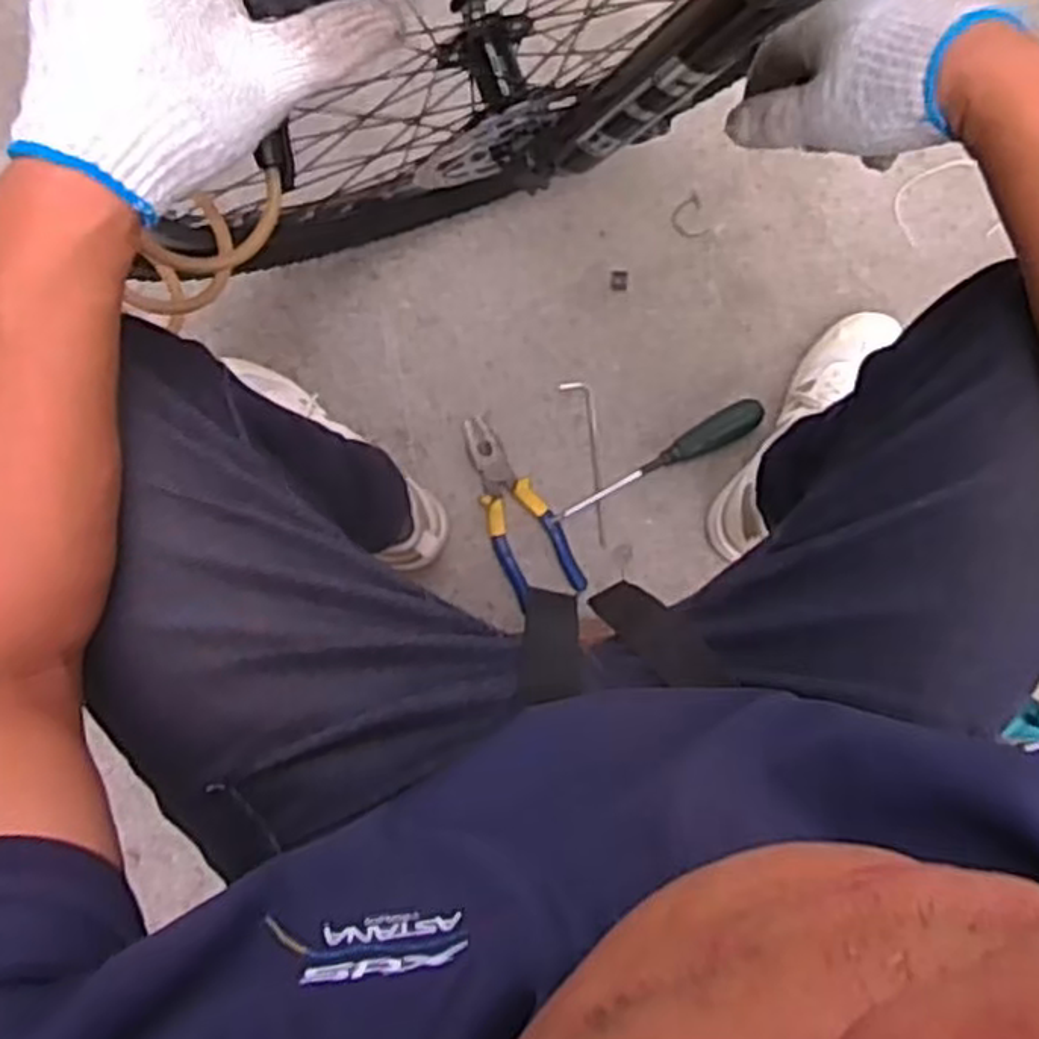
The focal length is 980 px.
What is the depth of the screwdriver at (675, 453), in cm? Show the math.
Edge pixels: (556, 517), (762, 407)
Real span across the line of sight ≈ 23.3 cm
Span in pixels = √((762 - 556)² + (517 - 407)²) = 234 px
Distance = focal length × real span / span in pixels = 980 × 23.3 / 234 = 97.6 cm
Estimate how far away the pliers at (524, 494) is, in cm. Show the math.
Edge pixels: (465, 421), (584, 592)
Real span across the line of sight ≈ 20.0 cm
Span in pixels = √((584 - 465)² + (592 - 421)²) = 208 px
Distance = focal length × real span / span in pixels = 980 × 20.0 / 208 = 94.2 cm
